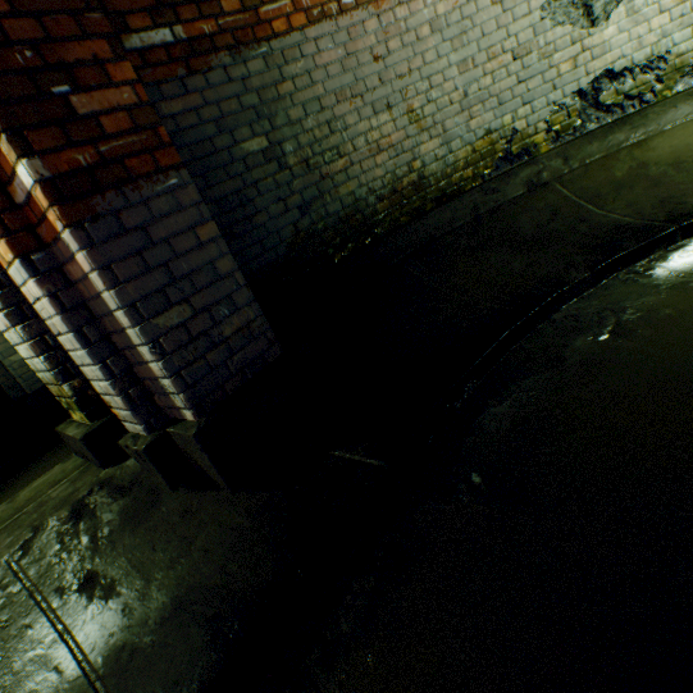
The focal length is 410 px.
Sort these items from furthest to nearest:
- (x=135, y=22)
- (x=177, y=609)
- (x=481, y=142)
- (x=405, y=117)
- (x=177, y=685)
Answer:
1. (x=481, y=142)
2. (x=405, y=117)
3. (x=135, y=22)
4. (x=177, y=609)
5. (x=177, y=685)

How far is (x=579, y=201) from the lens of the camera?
3727 mm

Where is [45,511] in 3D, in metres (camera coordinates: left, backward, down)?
(1.58, -2.04, 0.87)

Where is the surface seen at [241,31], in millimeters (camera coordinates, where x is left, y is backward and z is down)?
(744, -2941, -2192)

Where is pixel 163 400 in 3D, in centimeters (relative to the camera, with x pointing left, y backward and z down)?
(98, -213, 29)

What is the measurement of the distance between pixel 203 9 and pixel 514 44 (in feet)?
8.69

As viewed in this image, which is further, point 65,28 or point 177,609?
point 65,28

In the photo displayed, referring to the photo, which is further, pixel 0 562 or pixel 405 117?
pixel 405 117

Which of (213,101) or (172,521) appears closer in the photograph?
(172,521)

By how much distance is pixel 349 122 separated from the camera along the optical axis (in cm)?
348

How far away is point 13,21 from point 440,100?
319 cm

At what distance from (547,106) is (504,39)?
70 centimetres

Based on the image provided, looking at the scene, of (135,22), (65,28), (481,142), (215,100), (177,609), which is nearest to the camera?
(177,609)

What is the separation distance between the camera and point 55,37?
66.0 inches

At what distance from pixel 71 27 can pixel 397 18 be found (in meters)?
2.72

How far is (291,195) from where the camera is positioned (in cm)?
326

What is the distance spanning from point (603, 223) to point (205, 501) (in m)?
3.50

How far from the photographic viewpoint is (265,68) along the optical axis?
3074 mm

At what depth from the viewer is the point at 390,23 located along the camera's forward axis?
3.48 metres

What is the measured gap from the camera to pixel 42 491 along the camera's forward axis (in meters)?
2.31

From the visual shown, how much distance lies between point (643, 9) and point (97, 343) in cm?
493

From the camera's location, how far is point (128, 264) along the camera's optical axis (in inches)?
71.6

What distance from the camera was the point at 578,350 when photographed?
2.28m
